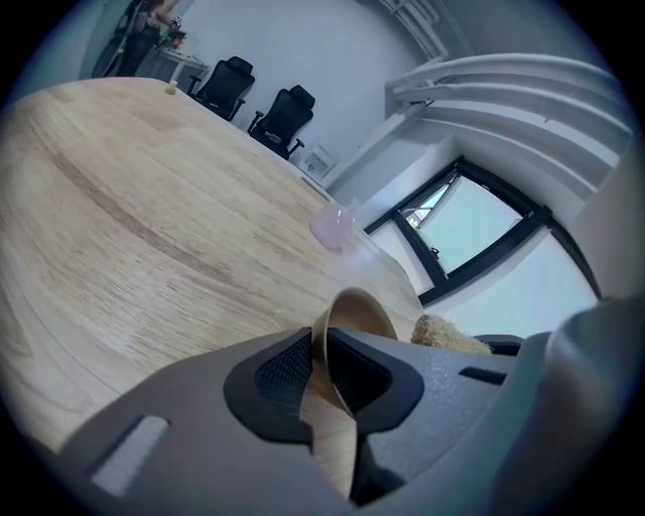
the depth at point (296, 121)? 1502 mm
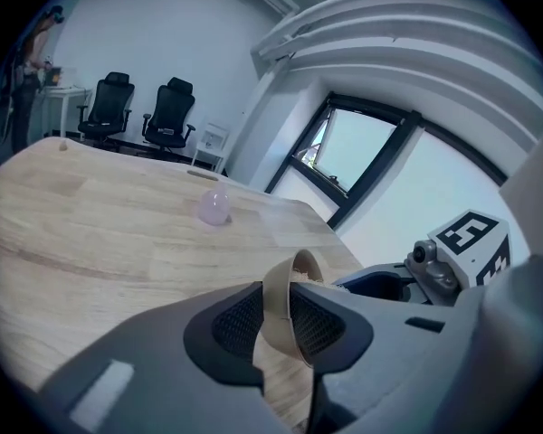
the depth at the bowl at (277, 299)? 97 mm
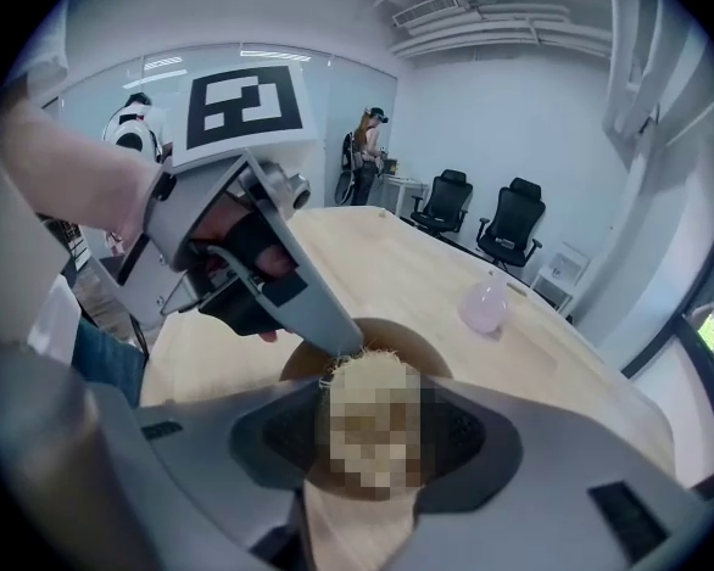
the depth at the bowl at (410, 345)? 120 mm
